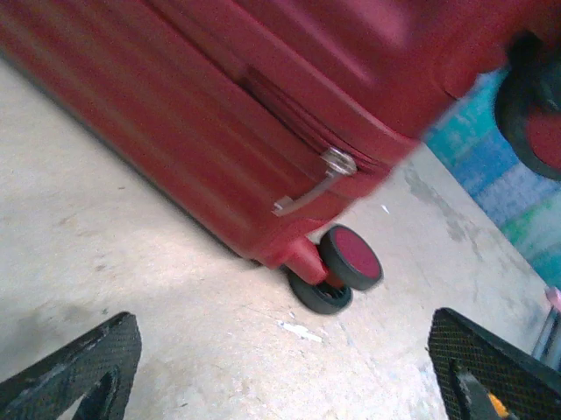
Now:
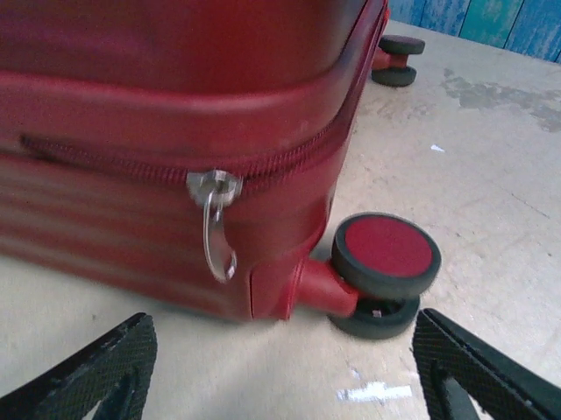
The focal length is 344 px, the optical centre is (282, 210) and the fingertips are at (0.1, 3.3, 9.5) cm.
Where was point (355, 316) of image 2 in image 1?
[311, 286]
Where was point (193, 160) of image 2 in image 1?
[340, 142]
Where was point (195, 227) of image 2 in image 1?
[289, 177]
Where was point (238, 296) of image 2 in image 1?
[265, 232]
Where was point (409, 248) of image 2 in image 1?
[368, 261]
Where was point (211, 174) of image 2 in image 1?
[343, 154]
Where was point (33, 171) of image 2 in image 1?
[227, 87]
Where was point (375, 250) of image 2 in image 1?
[350, 251]
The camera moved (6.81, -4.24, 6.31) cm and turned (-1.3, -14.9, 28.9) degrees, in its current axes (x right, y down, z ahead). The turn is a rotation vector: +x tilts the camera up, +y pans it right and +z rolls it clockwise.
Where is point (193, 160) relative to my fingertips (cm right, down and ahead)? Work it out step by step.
Same point in image 1: (340, 142)
Lens distortion: small
Corrected for the turn = (340, 142) rotated by (1.3, 14.9, -28.9) degrees = (388, 85)
Disparity in x = 388 − 193 = 195 px
Pixels from centre = 388 − 282 = 106 px
Depth = (focal length × move right − pixels from centre × move ahead) ÷ disparity = (344 × 6.81 − 106 × 6.31) ÷ 195 = (2342.64 − 668.86) ÷ 195 = 1673.78 ÷ 195 = 8.6 cm
Right of the camera = (x − centre x) × depth ÷ focal length = (193 − 282) × 8.6 ÷ 344 = -2.2 cm
Down from the camera = (y − centre y) × depth ÷ focal length = (160 − 210) × 8.6 ÷ 344 = -1.2 cm
Offset = (right, down, depth) − fingertips = (-2.2, -1.2, 8.6) − (0.1, 3.3, 9.5) = (-2.3, -4.5, -0.9) cm
Would closing now pinch that exact spot? no
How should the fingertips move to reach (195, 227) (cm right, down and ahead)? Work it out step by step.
Same point in image 1: (289, 177)
Lens distortion: small
Corrected for the turn = (289, 177) rotated by (1.3, 14.9, -28.9) degrees = (357, 146)
Disparity in x = 357 − 195 = 162 px
Pixels from centre = 357 − 282 = 75 px
Depth = (focal length × move right − pixels from centre × move ahead) ÷ disparity = (344 × 6.81 − 75 × 6.31) ÷ 162 = (2342.64 − 473.25) ÷ 162 = 1869.39 ÷ 162 = 11.5 cm
Right of the camera = (x − centre x) × depth ÷ focal length = (195 − 282) × 11.5 ÷ 344 = -2.9 cm
Down from the camera = (y − centre y) × depth ÷ focal length = (227 − 210) × 11.5 ÷ 344 = 0.6 cm
Offset = (right, down, depth) − fingertips = (-2.9, 0.6, 11.5) − (0.1, 3.3, 9.5) = (-3.0, -2.7, 2.0) cm
Would closing now pinch that exact spot? no
